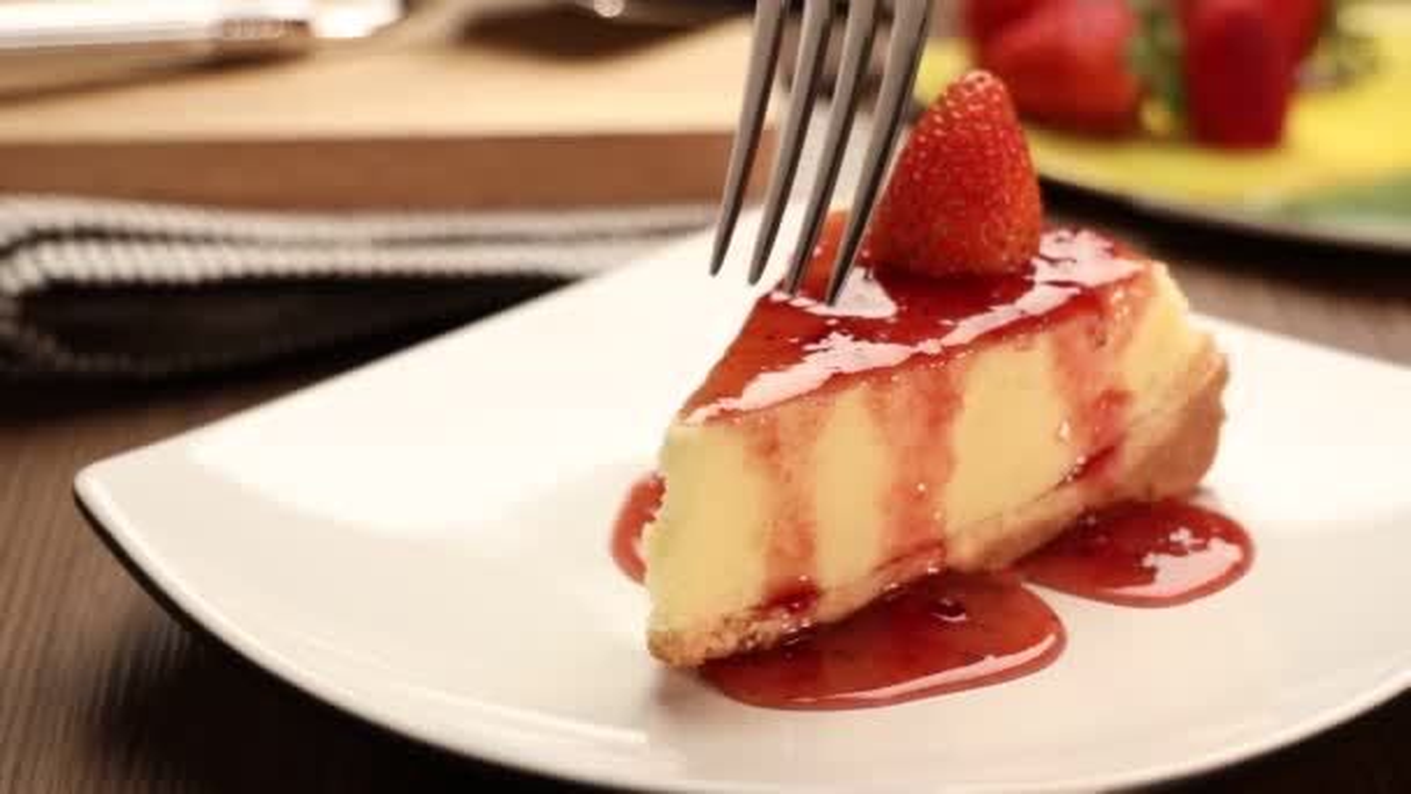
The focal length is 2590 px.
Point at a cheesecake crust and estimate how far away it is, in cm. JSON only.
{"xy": [1006, 535], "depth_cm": 41.2}
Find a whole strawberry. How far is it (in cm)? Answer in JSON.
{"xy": [961, 189], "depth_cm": 40.5}
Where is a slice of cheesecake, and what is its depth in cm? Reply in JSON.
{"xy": [924, 402], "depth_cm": 39.5}
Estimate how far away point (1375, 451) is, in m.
0.429
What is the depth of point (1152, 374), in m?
0.430
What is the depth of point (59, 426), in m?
0.476
